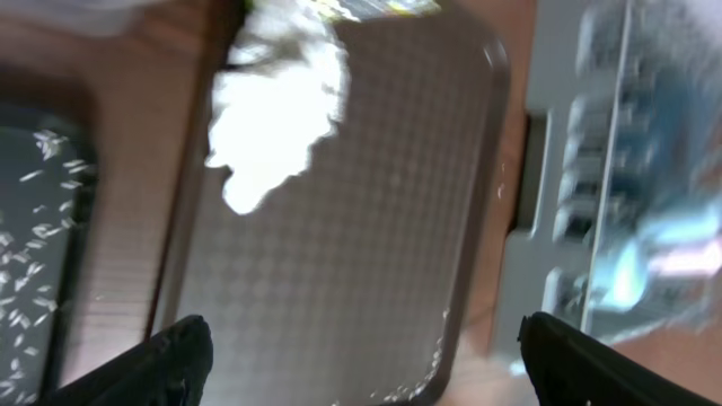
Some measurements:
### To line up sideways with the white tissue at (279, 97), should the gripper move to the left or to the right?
Left.

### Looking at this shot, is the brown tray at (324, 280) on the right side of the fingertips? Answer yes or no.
No.

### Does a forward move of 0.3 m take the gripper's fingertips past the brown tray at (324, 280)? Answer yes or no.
Yes.

